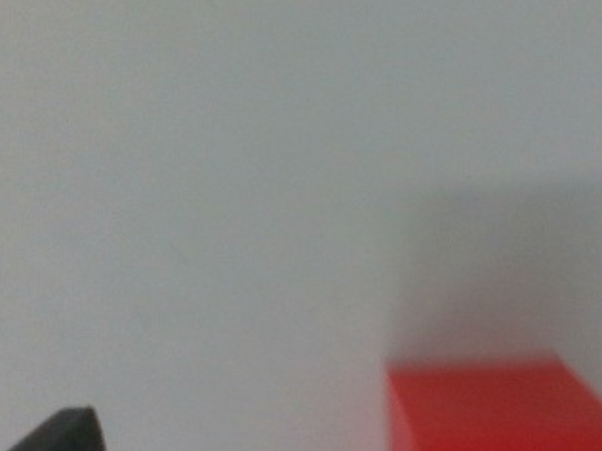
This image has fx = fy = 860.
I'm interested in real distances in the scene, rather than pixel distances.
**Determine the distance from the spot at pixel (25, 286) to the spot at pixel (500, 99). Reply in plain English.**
As the crow flies, the spot at pixel (25, 286) to the spot at pixel (500, 99) is 13.3 cm.

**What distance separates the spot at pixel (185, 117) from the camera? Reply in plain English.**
The spot at pixel (185, 117) sits 22.5 cm from the camera.

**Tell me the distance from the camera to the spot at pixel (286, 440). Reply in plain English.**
The spot at pixel (286, 440) has a depth from the camera of 23.6 cm.

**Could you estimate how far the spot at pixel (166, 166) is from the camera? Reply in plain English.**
The picture puts the spot at pixel (166, 166) at a depth of 22.7 cm.

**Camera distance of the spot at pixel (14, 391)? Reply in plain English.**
The spot at pixel (14, 391) is at a depth of 23.3 cm.

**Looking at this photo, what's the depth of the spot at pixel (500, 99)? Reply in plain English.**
The spot at pixel (500, 99) is at a depth of 22.6 cm.

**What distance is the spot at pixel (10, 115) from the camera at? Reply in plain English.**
Relative to the camera, the spot at pixel (10, 115) sits at a depth of 22.5 cm.

